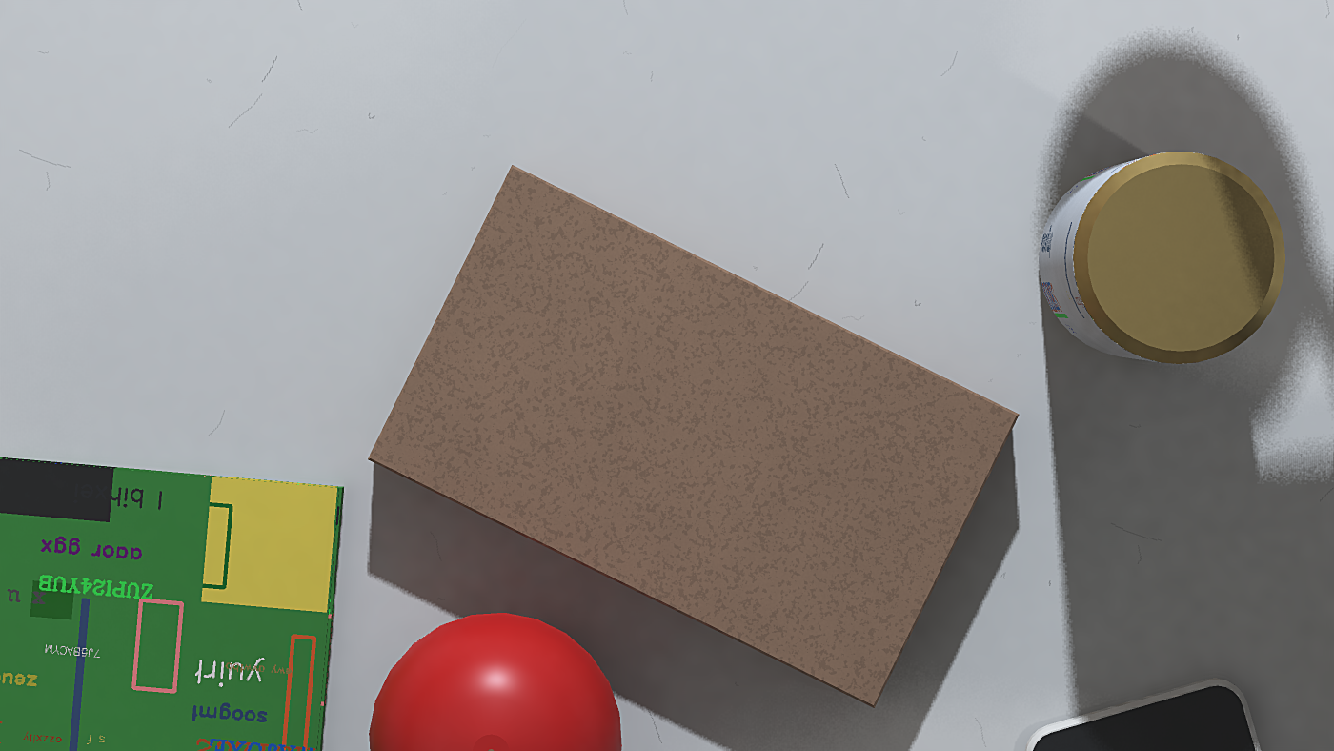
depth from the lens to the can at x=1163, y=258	1.2 m
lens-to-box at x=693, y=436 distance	1.3 m
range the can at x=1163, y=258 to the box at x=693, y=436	0.2 m
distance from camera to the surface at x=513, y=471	1.3 m
